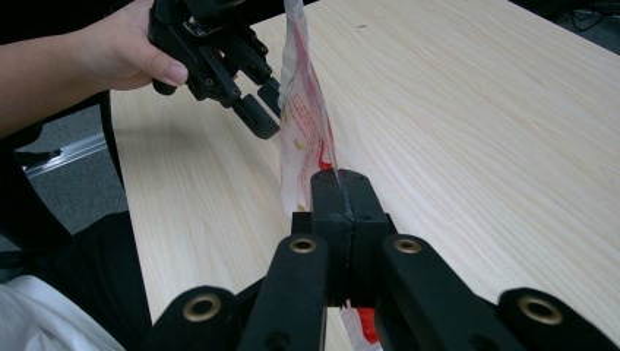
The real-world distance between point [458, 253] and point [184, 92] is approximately 37.9 cm.
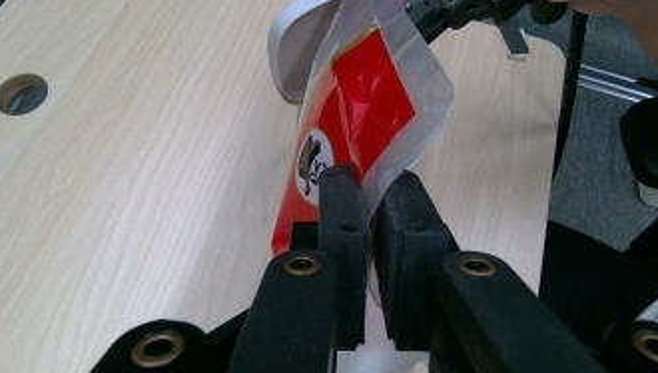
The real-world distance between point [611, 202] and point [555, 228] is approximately 74.8 cm.
